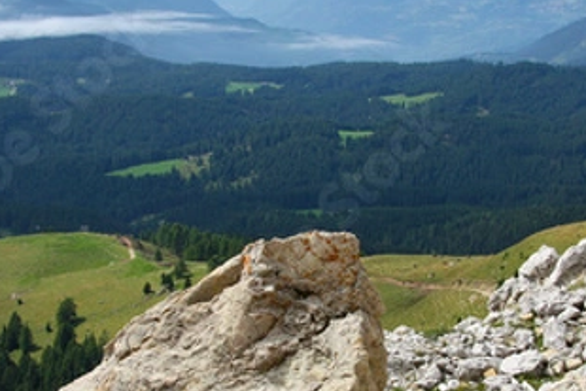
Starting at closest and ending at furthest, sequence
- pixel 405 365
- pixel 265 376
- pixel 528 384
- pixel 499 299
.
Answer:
pixel 265 376, pixel 528 384, pixel 405 365, pixel 499 299

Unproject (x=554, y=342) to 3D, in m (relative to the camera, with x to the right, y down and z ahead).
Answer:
(8.88, 5.00, 31.16)

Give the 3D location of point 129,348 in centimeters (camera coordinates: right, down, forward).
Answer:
(-374, 352, 2159)

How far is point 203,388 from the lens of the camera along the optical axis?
63.9ft

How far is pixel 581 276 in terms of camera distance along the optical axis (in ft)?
125

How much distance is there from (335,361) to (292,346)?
41.9 inches

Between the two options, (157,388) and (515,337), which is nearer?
(157,388)

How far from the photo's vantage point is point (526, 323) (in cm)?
3560

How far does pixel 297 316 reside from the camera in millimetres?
20844

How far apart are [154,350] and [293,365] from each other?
10.5 feet

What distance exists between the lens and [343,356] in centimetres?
1974

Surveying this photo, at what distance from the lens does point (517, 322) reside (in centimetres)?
3608

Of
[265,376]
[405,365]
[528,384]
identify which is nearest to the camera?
[265,376]

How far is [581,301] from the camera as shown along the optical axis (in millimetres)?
34021

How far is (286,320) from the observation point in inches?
817

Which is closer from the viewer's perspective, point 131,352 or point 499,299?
point 131,352

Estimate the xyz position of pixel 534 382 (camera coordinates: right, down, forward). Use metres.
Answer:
(7.54, 5.86, 28.72)

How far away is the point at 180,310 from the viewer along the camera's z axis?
21829mm

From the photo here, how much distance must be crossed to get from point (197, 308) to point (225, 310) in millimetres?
940

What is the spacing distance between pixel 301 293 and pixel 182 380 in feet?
11.6

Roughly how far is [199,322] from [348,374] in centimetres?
400

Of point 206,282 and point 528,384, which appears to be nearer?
point 206,282

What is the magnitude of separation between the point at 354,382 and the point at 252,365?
92.0 inches
